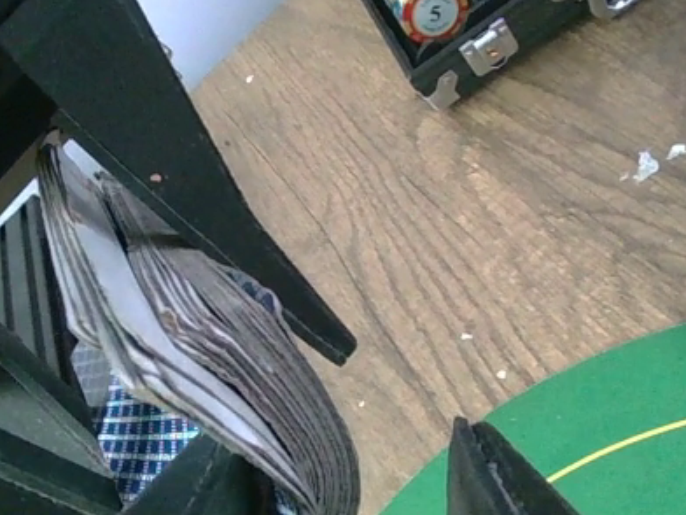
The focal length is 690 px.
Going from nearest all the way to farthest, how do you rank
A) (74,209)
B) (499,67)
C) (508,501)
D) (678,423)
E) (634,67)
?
1. (508,501)
2. (74,209)
3. (678,423)
4. (634,67)
5. (499,67)

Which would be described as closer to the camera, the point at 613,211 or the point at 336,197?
the point at 613,211

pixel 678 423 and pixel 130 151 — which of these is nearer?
pixel 130 151

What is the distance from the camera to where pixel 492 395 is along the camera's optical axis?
0.306m

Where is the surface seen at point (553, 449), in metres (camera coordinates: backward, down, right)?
(-0.280, 0.077, 0.085)

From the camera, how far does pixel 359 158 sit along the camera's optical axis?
1.377 feet

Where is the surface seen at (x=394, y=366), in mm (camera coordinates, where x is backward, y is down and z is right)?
(-340, 53, 25)

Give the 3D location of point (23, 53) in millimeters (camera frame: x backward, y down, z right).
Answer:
(-91, -28, -44)

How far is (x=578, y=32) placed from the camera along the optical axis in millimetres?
368

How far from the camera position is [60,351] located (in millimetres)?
486

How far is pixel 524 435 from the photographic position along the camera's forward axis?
0.947ft

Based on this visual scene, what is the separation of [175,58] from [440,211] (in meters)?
0.369

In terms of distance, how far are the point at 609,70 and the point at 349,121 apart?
16.4 centimetres

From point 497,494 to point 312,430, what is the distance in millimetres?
35

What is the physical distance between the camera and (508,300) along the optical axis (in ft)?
1.053

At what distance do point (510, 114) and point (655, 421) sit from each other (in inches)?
7.02

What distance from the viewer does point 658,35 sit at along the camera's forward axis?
33.8 cm

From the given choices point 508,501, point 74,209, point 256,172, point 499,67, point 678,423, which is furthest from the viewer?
point 256,172

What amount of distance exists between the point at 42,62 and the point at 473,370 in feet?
0.846

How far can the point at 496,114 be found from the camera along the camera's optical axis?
14.76 inches

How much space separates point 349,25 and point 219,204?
413 mm

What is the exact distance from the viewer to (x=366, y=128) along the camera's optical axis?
42.8 cm
